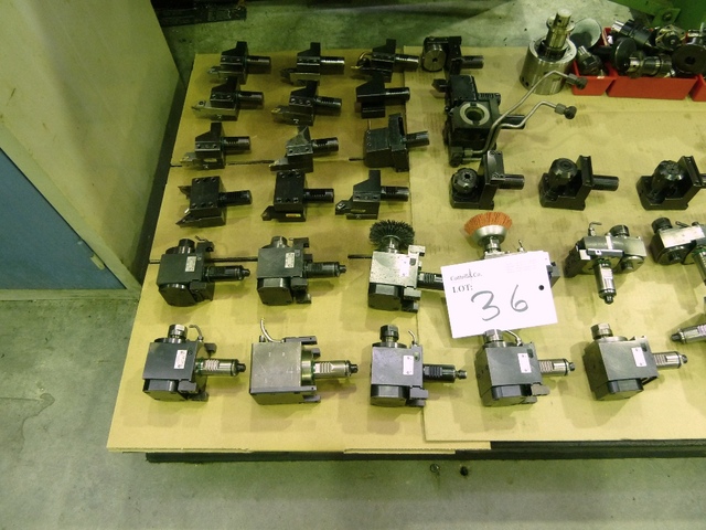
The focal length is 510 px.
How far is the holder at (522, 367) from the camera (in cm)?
90.7
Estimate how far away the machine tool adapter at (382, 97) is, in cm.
128.4
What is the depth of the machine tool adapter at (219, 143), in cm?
116.4
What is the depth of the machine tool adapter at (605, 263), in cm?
100.3
